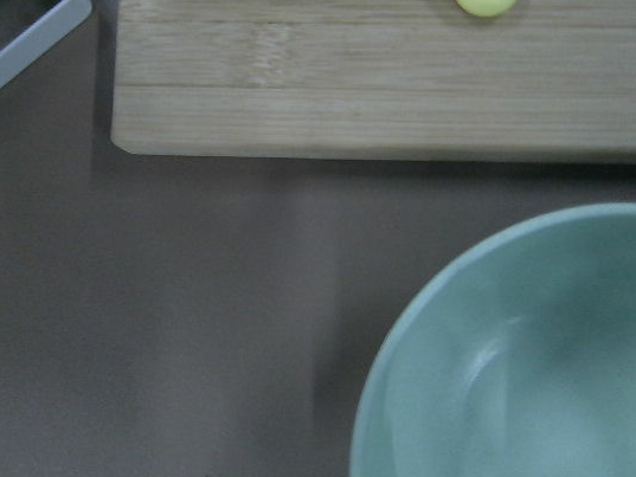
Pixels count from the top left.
Q1. Is pixel 309,394 nearer than 45cm to the camera or not?
a. Yes b. No
A1. a. Yes

Q2. What's the depth to pixel 617,89?
a. 11.3cm b. 18.1cm c. 29.2cm d. 46.9cm
A2. b. 18.1cm

Q3. Where along the depth axis is pixel 275,373, counting from the camera?
a. 19.2cm b. 10.8cm c. 6.1cm d. 34.2cm
A3. a. 19.2cm

Q4. How far back from the lens is pixel 466,333?
a. 18.2cm b. 10.1cm
A4. a. 18.2cm

Q5. How far is pixel 309,394 from pixel 275,373?
A5. 1.4cm

